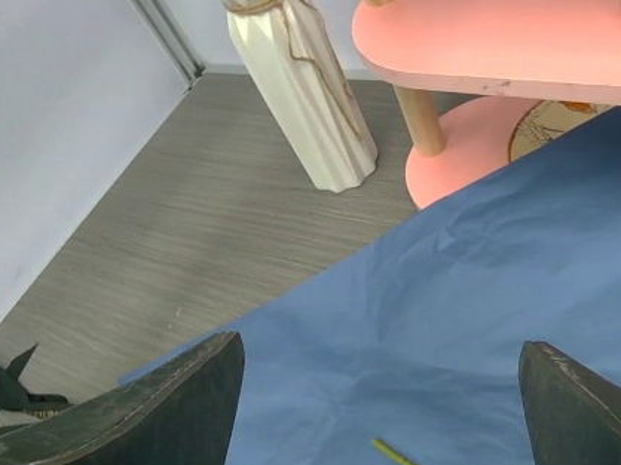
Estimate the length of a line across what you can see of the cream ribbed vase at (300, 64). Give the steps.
Real span ≈ 7.6 cm
Edge pixels: (258, 87), (332, 48)
Span in the image = √((332 − 258)² + (87 − 48)²) = 84 px
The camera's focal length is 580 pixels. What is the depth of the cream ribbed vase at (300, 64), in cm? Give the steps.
Distance = focal length × real span / span in the image = 580 × 7.6 / 84 = 52.5 cm
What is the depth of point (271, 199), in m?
0.66
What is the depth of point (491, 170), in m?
0.54
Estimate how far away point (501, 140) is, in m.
0.56
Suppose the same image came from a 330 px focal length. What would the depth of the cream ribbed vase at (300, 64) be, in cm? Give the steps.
Distance = focal length × real span / span in the image = 330 × 7.6 / 84 = 29.9 cm
